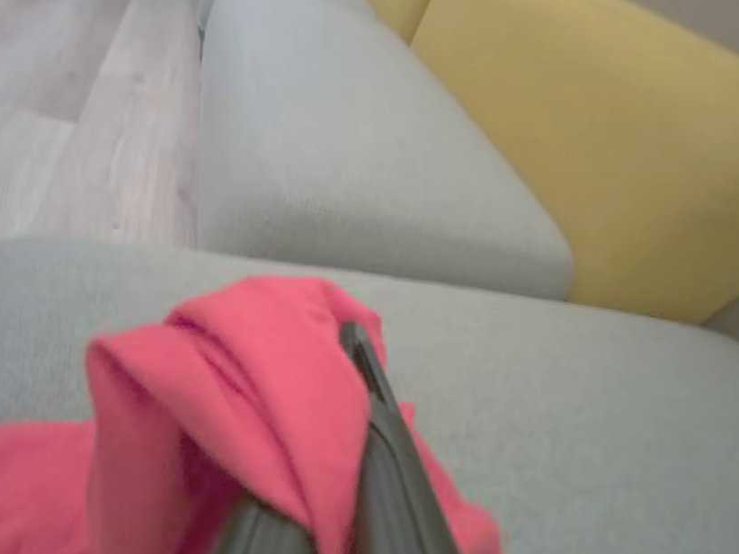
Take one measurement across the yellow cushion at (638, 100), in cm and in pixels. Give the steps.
Real size ≈ 40.9 cm
Edge pixels: (568, 238), (677, 25)
Size in the image = √((677 − 568)² + (238 − 25)²) = 239 px
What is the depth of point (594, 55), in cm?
79.4
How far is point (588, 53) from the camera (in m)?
0.803
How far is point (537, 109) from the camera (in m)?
0.874
